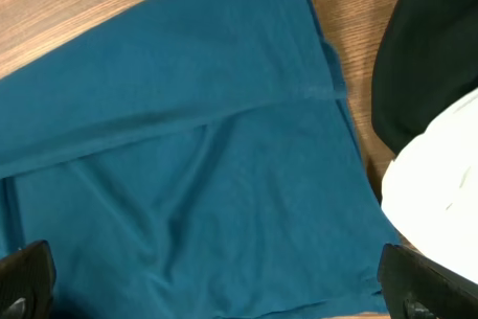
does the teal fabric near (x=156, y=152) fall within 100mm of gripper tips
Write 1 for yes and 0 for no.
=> 0
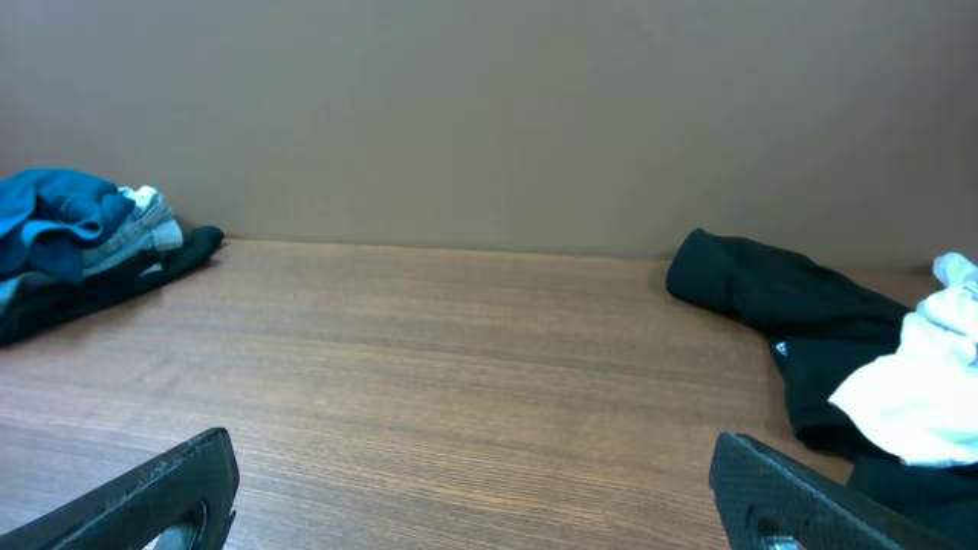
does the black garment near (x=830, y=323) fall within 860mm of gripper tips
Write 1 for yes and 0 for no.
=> 1
